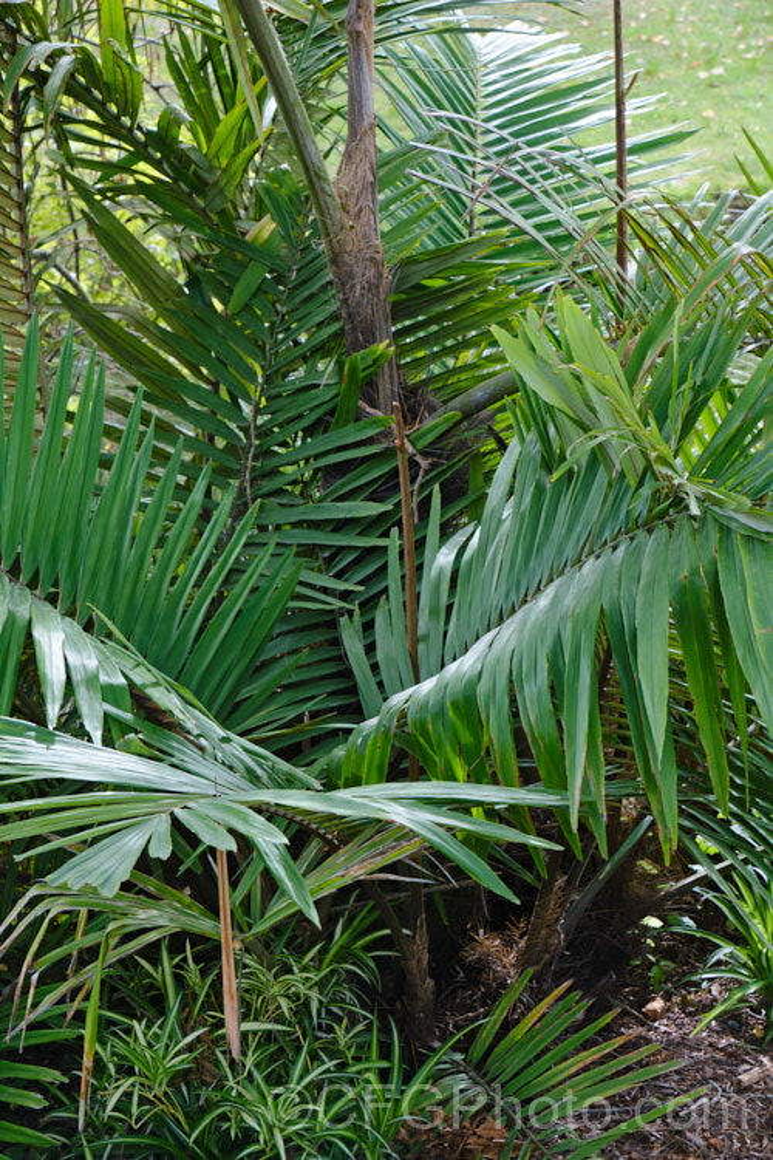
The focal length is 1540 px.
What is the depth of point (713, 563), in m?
3.363
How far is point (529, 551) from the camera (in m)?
3.937
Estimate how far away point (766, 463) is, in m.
3.452
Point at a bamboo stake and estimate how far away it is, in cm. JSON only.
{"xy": [228, 959], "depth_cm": 280.8}
